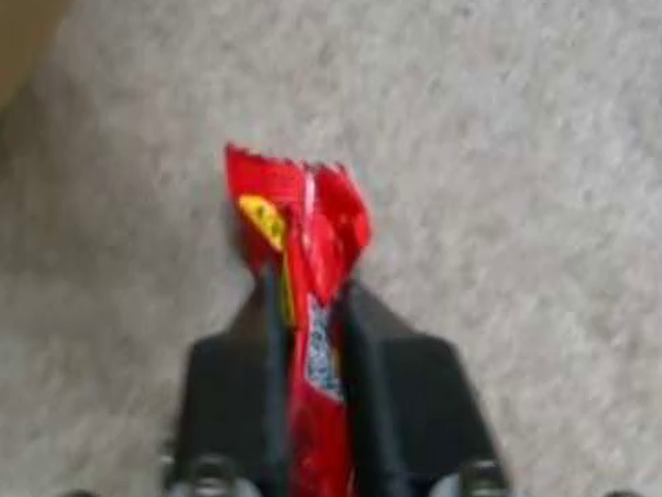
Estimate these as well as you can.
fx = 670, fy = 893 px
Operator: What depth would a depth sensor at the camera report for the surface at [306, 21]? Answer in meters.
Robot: 0.185 m.
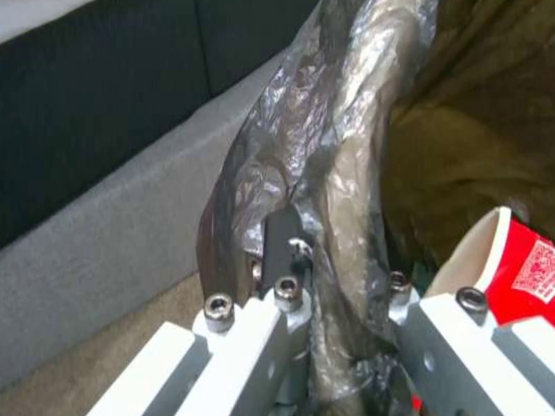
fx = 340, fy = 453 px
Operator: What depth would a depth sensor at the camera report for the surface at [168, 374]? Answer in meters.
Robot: 0.079 m.
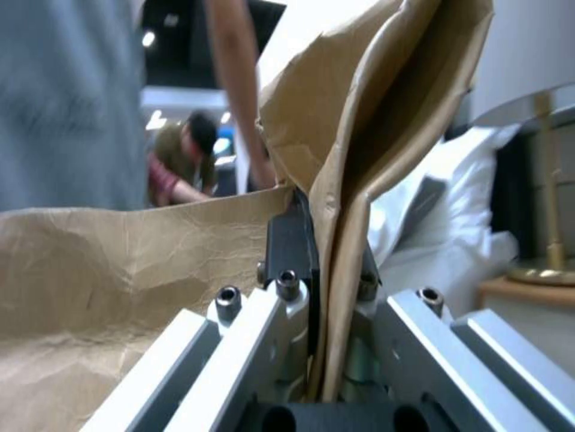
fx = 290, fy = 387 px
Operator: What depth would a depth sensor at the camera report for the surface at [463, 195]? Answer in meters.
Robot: 0.858 m.
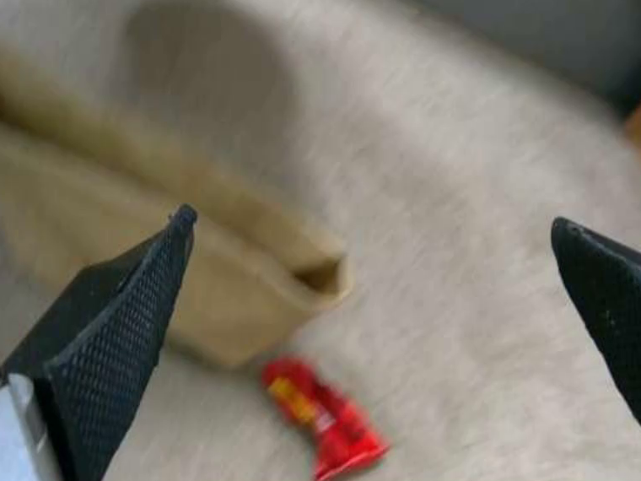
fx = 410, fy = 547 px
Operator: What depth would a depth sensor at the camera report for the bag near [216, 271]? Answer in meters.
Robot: 0.217 m.
